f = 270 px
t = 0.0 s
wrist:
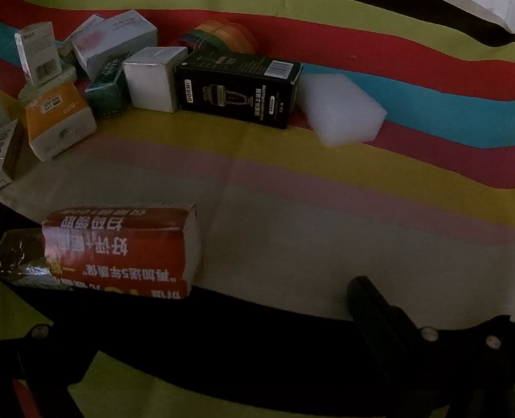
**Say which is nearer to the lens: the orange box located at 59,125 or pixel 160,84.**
The orange box located at 59,125.

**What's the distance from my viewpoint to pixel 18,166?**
0.142 meters.

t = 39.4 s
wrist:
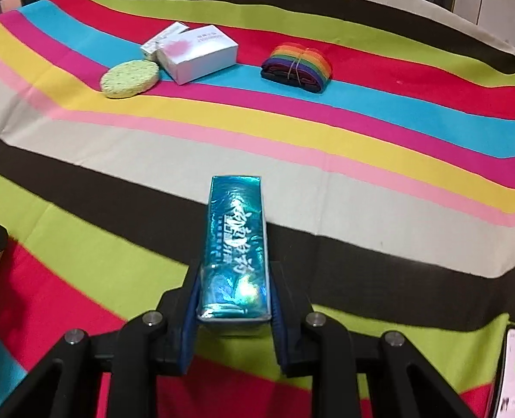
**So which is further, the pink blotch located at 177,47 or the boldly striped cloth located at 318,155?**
The pink blotch.

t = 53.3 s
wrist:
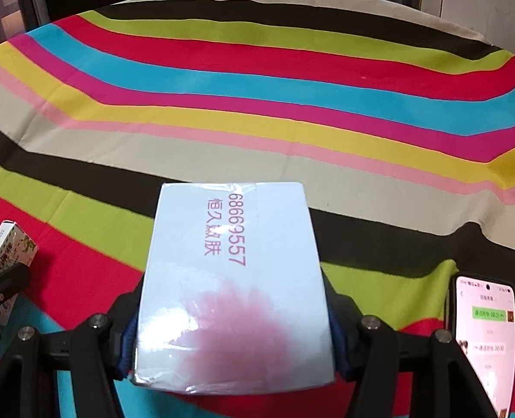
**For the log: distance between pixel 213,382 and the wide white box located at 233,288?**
0.032 meters.

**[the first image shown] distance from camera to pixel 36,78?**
0.163 meters.

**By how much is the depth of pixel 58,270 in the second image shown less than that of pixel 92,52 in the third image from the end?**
0.051 meters.

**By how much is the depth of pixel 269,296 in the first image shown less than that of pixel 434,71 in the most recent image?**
0.187 meters.

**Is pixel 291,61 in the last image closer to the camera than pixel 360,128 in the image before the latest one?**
No.

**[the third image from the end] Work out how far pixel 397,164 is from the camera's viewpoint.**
0.173 meters.

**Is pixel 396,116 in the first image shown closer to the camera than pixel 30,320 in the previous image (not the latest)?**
No.

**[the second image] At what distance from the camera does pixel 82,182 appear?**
0.177 meters.

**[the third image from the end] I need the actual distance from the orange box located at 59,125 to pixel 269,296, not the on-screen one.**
0.172 meters.

